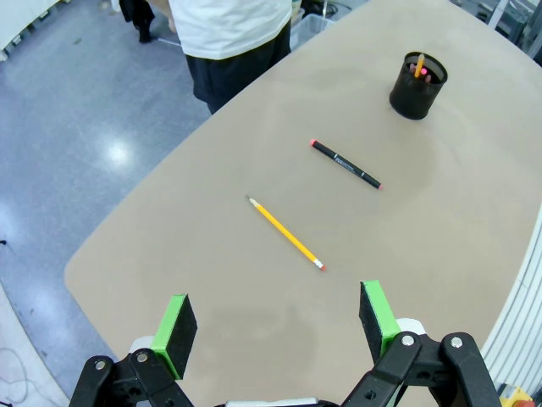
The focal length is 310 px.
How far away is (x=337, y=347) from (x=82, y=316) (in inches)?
57.55

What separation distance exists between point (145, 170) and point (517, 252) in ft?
5.403

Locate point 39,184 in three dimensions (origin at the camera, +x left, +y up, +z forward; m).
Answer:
(1.509, 0.162, 1.586)

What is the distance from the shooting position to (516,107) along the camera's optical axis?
1.742 ft

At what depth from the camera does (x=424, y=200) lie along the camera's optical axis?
45.9cm

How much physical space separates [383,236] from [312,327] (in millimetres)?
169

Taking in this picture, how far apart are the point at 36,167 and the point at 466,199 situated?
2265mm

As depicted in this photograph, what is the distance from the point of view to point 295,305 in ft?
1.353

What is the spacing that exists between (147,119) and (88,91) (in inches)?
26.28

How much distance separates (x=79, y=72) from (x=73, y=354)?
6.596ft

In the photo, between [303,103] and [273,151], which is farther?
[303,103]

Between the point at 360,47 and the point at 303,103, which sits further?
the point at 360,47

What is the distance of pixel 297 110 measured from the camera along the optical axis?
52.7 centimetres

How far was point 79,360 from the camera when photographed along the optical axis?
1.233 metres

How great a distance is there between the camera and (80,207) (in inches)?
59.75

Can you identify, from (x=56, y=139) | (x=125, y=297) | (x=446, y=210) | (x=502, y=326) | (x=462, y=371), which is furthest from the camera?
(x=56, y=139)

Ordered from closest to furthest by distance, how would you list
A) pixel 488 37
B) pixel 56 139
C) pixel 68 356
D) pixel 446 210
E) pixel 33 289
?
1. pixel 446 210
2. pixel 488 37
3. pixel 68 356
4. pixel 33 289
5. pixel 56 139

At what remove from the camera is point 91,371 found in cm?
8.0

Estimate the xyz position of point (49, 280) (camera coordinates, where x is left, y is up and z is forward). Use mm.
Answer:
(1253, -398, 1379)

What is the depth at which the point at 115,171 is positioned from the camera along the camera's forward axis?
5.191 feet

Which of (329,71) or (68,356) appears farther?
(68,356)

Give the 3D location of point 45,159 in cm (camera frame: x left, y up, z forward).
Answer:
(151.9, 33.2, 164.5)

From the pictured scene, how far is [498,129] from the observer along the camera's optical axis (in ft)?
1.665
